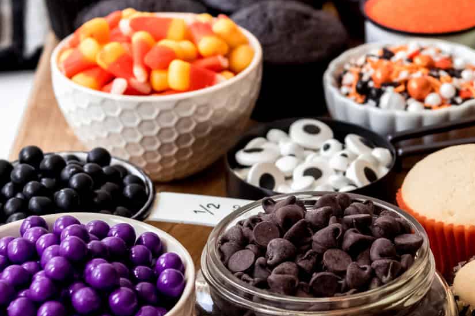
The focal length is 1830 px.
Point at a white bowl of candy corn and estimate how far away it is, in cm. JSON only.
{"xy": [159, 87], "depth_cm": 87.2}
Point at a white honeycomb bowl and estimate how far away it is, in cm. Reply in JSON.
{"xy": [160, 119], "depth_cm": 86.9}
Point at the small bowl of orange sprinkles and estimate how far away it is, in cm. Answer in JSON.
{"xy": [409, 85], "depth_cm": 92.1}
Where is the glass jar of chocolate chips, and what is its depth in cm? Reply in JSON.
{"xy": [310, 300], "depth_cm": 71.0}
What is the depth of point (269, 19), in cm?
96.6
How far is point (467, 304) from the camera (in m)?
0.759
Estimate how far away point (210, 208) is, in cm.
82.9
